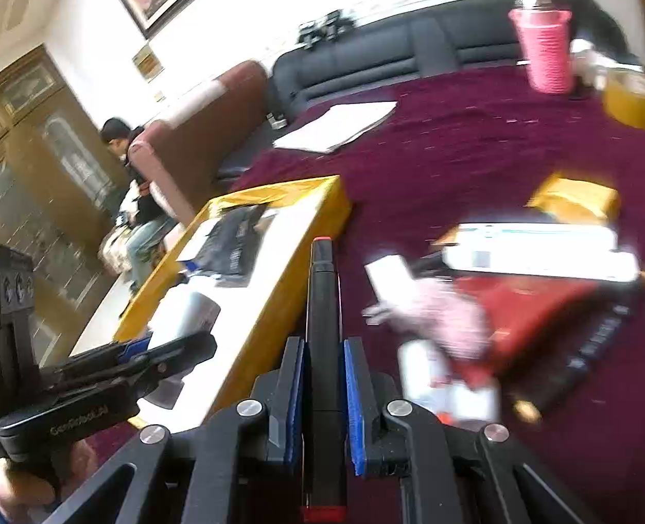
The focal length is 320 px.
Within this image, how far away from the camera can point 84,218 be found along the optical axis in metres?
2.38

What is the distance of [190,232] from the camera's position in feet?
1.41

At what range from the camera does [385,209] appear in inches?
13.34

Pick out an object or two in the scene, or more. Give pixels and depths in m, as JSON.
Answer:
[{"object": "black pen", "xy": [323, 336], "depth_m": 0.123}]

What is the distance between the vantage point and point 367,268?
0.29 m

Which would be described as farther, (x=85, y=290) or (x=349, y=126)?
(x=85, y=290)

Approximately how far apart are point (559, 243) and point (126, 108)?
10.343ft

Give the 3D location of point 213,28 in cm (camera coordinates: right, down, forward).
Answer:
(-69.0, -148.8, 153.5)

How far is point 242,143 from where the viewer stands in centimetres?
154.8

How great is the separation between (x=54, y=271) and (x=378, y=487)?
313.0 centimetres

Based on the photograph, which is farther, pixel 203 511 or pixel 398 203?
pixel 398 203

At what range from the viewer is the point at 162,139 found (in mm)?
1182

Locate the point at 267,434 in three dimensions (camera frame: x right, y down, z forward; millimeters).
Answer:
(-15, 47, 77)

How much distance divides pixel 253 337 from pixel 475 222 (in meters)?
0.22

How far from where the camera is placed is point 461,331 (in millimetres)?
149

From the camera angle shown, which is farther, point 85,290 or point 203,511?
point 85,290

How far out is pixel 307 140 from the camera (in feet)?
1.79

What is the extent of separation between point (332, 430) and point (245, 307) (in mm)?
243
